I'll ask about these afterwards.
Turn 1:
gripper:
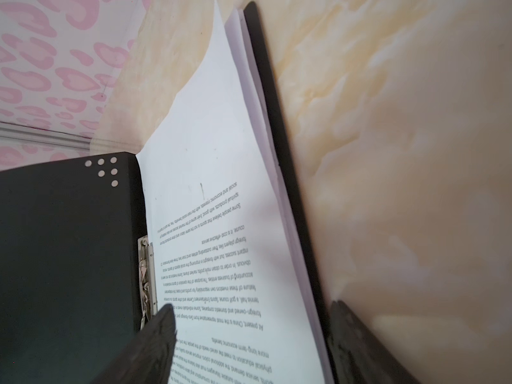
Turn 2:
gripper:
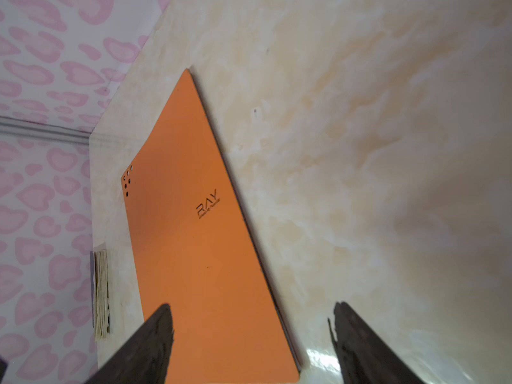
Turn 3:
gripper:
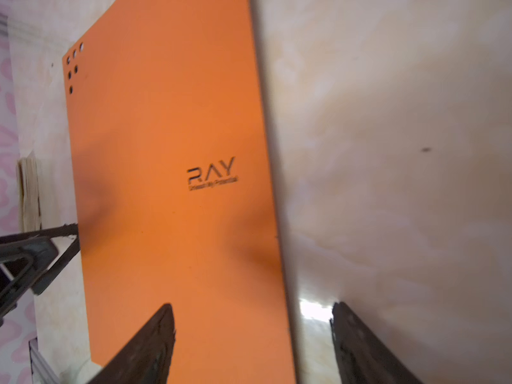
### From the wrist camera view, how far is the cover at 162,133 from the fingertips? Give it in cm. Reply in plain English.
About 12.0 centimetres from the cover at 162,133.

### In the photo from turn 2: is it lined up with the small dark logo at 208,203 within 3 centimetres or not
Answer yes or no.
No

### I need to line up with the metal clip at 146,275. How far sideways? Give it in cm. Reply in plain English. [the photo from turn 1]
Best guess: 12.1 centimetres left.

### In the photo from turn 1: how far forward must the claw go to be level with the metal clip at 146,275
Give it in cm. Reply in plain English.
I'd say 12.3 centimetres.

